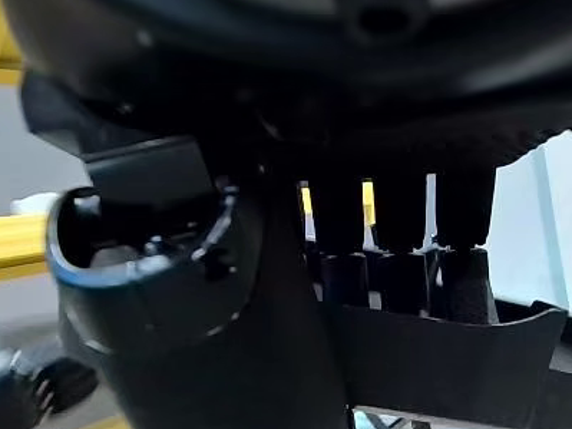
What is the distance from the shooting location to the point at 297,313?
0.220 ft

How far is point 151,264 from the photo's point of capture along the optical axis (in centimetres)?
6.0

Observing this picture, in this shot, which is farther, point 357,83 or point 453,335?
point 453,335

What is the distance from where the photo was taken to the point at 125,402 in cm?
6.7

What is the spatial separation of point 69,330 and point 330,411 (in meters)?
0.047

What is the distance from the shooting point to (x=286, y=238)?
0.068m

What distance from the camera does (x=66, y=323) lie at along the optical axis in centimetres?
7.9

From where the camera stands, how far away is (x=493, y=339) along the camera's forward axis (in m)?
0.078

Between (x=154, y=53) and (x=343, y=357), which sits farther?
(x=343, y=357)

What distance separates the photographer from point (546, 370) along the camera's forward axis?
0.081 meters

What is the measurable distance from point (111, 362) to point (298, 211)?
3.6 cm

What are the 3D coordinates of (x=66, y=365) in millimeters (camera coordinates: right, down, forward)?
(-139, 98, 294)

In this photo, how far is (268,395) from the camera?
2.54 inches

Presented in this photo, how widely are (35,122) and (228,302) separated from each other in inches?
1.36

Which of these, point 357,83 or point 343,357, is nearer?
point 357,83

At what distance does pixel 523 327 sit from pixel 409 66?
0.188 ft

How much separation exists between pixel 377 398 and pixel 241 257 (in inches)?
1.67

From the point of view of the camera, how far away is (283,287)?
6.6cm

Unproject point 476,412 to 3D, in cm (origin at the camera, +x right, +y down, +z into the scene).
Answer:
(3.9, 4.0, 8.0)

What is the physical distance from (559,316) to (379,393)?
4.0 cm

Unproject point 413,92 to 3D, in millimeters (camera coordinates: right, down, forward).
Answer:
(16, -15, 54)
